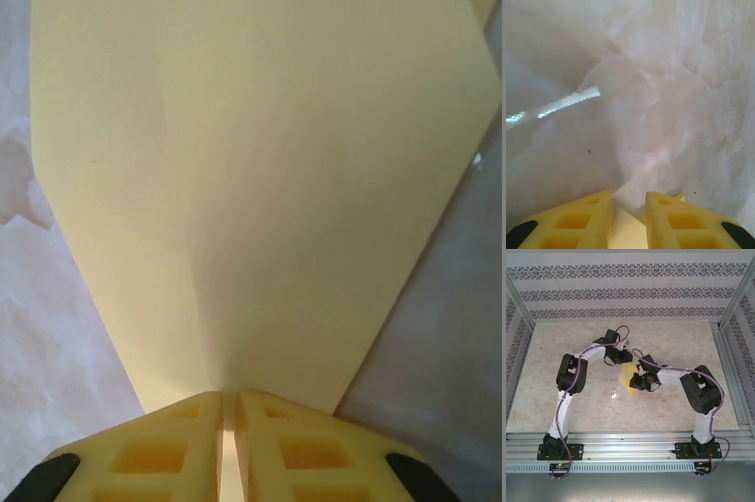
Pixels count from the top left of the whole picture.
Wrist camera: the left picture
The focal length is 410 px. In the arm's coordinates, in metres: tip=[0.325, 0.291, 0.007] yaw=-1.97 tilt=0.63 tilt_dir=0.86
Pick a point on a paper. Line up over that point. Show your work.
Paper: at (263, 188)
Spot straight below the gripper: (235, 410)
Gap right in the image ≈ 0.007 m
Gap up in the image ≈ 0.051 m
Image right, in the arm's axes = (cos(yaw), sin(yaw)) = (cos(-1.97), sin(-1.97)) = (-0.389, -0.921)
Image up, in the arm's axes = (-sin(yaw), cos(yaw)) = (0.921, -0.389)
Move = gap right × image right + gap up × image up = 0.007 × (-0.389, -0.921) + 0.051 × (0.921, -0.389) = (0.044, -0.026) m
Target = tip + move = (0.325, 0.291) + (0.044, -0.026) = (0.369, 0.265) m
Length of the move = √(0.044² + (-0.026)²) = 0.051 m
Already lined up (within 0.02 m)? 0.051 ≥ 0.02, so no
